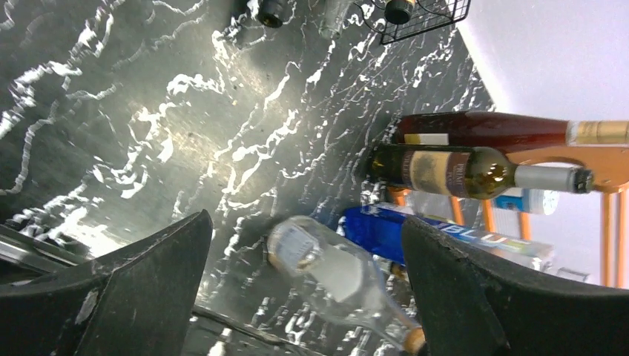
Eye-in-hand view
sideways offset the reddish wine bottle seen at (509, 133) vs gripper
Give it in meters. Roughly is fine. About 0.29 meters to the right.
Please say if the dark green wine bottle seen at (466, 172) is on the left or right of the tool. Right.
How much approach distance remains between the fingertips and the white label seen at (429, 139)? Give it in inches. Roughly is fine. 12 inches in the pointing direction.
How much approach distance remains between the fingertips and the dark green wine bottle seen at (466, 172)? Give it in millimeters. 194 millimeters from the fingertips.
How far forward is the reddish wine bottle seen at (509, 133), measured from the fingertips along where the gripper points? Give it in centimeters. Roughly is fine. Estimated 26 centimeters.
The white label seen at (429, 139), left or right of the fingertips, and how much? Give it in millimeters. Roughly 200 millimeters to the right for the white label seen at (429, 139).
